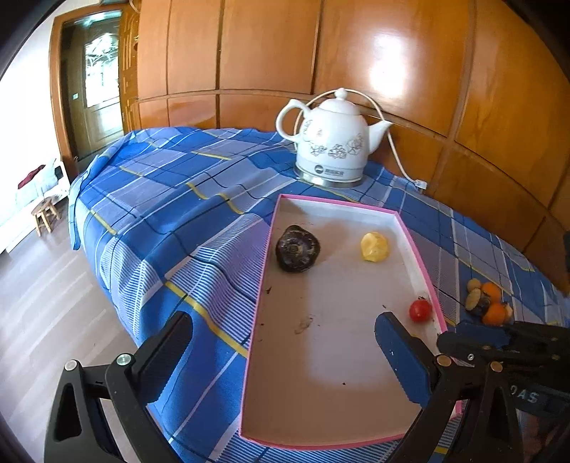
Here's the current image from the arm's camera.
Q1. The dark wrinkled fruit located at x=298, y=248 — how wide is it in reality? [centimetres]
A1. 4.6 centimetres

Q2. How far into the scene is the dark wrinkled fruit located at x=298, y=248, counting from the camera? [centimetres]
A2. 23.6 centimetres

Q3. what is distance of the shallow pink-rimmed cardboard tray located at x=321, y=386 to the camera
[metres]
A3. 0.155 metres

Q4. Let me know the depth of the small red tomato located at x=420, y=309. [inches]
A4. 7.6 inches

